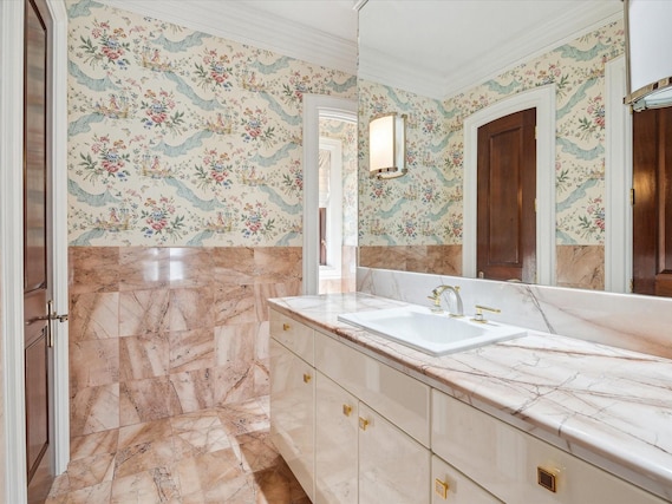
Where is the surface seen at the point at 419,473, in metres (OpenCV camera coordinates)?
(0.22, 0.58, 0.94)

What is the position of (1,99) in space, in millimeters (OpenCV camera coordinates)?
(-1032, -471, 1130)

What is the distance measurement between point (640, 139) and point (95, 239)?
261cm

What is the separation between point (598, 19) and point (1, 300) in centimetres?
208

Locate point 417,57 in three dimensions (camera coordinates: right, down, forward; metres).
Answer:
(0.43, -1.03, 1.92)

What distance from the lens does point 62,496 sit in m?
1.68

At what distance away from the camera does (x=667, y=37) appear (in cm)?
94

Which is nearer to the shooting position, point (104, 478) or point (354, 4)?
point (104, 478)

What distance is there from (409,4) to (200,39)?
4.65 ft

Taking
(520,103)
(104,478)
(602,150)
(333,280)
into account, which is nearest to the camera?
(602,150)

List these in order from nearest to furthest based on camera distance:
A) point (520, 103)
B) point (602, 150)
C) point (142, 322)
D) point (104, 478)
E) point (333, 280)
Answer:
point (602, 150) → point (520, 103) → point (104, 478) → point (142, 322) → point (333, 280)

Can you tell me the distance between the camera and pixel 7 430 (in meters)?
1.13

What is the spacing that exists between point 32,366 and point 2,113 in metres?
0.99

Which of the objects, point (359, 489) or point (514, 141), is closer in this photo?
point (359, 489)

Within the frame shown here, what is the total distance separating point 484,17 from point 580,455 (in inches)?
66.0

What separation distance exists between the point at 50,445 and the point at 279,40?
9.32 ft

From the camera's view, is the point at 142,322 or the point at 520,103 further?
the point at 142,322

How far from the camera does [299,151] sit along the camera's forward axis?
111 inches

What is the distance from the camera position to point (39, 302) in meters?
1.59

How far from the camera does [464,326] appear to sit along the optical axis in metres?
1.41

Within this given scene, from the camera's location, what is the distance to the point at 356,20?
2625 millimetres

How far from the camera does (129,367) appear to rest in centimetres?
229

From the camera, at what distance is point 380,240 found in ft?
7.40
